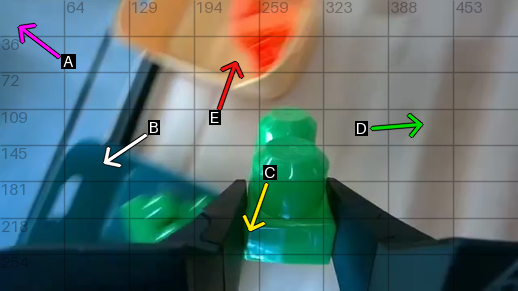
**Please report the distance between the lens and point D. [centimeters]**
24.5

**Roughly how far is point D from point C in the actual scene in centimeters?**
22.6

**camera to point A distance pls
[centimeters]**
197.8

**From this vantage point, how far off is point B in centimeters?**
29.4

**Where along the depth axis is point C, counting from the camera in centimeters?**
8.7

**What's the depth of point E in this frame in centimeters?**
31.4

